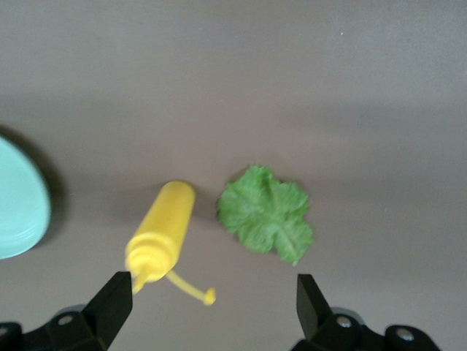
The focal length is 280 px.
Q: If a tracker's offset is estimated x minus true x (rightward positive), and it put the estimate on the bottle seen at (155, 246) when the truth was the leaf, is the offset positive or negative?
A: negative
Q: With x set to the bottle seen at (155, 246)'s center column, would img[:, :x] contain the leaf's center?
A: no
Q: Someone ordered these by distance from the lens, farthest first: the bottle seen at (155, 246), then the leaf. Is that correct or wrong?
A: wrong
